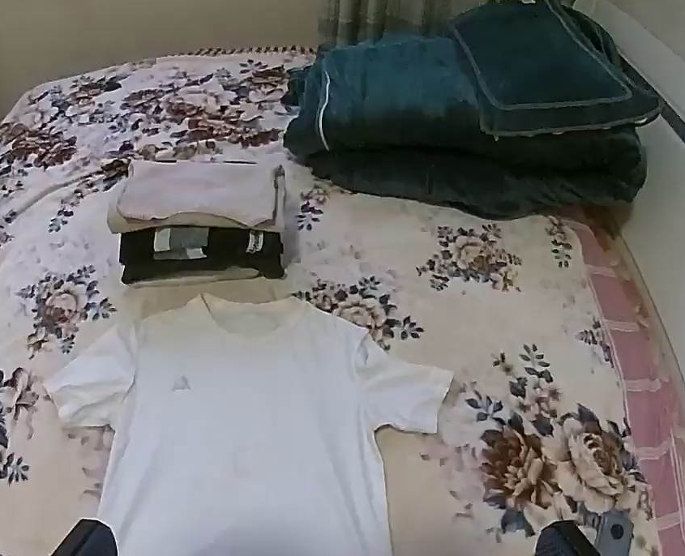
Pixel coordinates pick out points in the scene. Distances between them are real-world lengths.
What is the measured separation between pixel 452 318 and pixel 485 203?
1.028 ft

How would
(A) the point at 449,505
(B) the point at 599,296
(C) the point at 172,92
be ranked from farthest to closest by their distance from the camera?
(C) the point at 172,92 → (B) the point at 599,296 → (A) the point at 449,505

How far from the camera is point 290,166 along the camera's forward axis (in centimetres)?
119.7

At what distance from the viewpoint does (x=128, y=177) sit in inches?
34.09

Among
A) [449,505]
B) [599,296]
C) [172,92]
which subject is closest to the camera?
[449,505]

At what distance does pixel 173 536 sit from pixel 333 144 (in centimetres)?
85.7

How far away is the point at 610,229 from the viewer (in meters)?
1.204

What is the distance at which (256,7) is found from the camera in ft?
5.628

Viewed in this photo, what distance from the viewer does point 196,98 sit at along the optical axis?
1.385m

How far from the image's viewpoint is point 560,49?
103.5 cm

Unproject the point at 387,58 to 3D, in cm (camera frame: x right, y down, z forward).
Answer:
(10.9, -54.7, 114.8)

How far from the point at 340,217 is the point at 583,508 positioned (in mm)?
760

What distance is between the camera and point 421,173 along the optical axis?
109.7 cm

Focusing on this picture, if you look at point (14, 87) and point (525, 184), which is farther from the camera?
point (14, 87)

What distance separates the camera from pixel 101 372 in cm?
80.3

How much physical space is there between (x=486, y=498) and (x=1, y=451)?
84.0 cm

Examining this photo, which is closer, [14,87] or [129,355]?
[129,355]

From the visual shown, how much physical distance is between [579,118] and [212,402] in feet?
2.940

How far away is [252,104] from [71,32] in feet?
3.464

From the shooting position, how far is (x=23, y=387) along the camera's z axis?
30.54 inches

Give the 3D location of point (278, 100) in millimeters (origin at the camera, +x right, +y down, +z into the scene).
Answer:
(-179, -524, 1386)

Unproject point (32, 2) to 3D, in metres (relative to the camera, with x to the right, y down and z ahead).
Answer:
(-1.217, -1.215, 1.532)

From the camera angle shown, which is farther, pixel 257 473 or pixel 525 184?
pixel 525 184
